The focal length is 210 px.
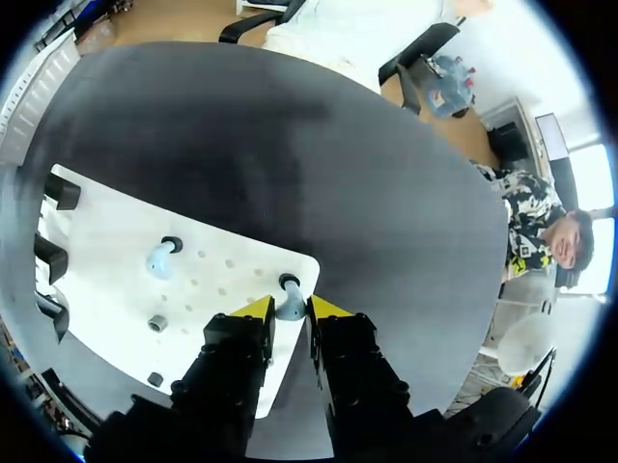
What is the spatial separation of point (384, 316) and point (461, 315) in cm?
14.6

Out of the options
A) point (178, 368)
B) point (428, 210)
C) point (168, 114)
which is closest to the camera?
point (178, 368)

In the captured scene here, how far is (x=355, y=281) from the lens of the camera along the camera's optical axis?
0.152 meters

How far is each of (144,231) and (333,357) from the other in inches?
5.46

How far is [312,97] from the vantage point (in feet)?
0.519

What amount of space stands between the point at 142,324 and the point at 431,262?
262 mm

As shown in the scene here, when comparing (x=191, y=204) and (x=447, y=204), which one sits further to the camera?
(x=447, y=204)

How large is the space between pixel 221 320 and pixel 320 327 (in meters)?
0.042

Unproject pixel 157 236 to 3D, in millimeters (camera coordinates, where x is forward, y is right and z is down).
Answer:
(117, -96, 8)

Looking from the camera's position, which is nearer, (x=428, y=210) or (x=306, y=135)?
(x=306, y=135)

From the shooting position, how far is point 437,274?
174 mm

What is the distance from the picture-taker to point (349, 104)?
0.166m

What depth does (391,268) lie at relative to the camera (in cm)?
16.1

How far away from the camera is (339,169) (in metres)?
0.157

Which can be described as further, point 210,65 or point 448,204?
point 448,204

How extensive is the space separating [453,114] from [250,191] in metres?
2.079

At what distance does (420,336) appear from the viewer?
0.543 feet

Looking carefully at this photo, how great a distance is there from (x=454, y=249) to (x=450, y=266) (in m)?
0.021

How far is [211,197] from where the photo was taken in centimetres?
13.4

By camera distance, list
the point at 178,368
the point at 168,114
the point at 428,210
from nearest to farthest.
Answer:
1. the point at 178,368
2. the point at 168,114
3. the point at 428,210

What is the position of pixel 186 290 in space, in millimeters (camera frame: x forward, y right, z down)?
(118, -75, 44)

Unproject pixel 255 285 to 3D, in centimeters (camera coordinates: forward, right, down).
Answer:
(12.9, -2.8, 4.0)

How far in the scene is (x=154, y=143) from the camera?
12.7 centimetres
